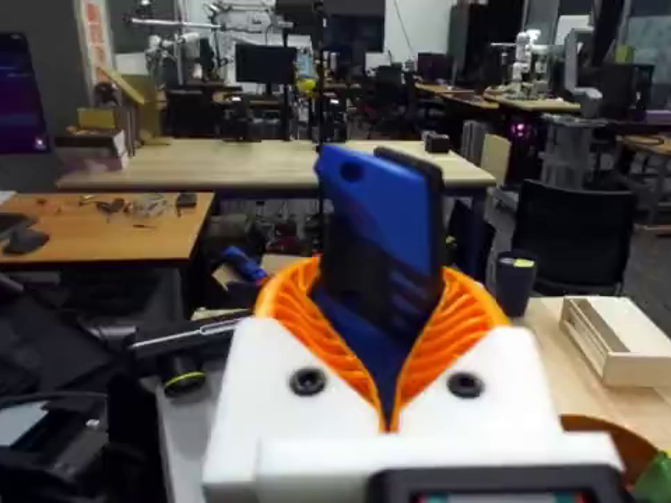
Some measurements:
In this photo, of the spot at column 646, row 213 and the spot at column 436, row 90, the one closer to the camera is the spot at column 646, row 213.
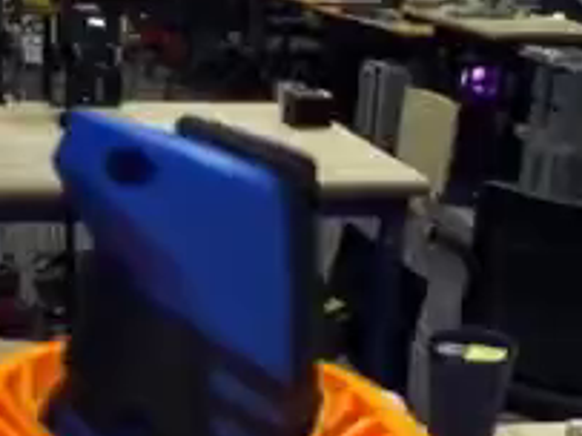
In this photo, of the spot at column 531, row 316 and the spot at column 7, row 185, the one closer to the camera is the spot at column 531, row 316.
